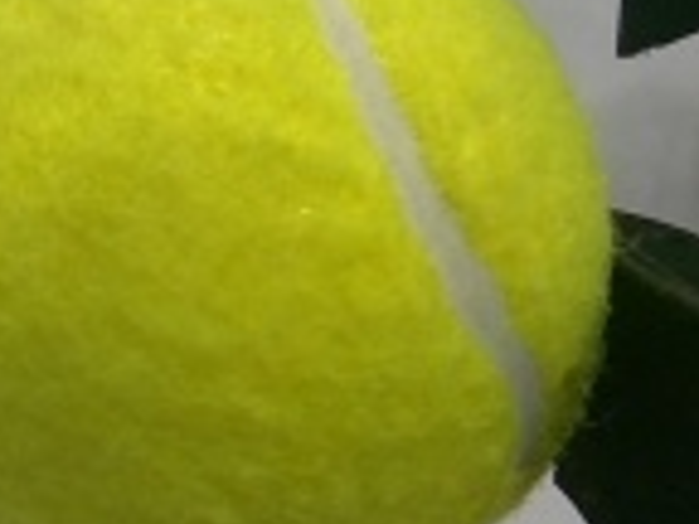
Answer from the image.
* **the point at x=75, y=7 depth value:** 0.071 metres
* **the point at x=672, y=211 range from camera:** 0.321 metres
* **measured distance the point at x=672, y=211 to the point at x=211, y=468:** 0.269 metres
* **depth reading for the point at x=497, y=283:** 0.076 metres
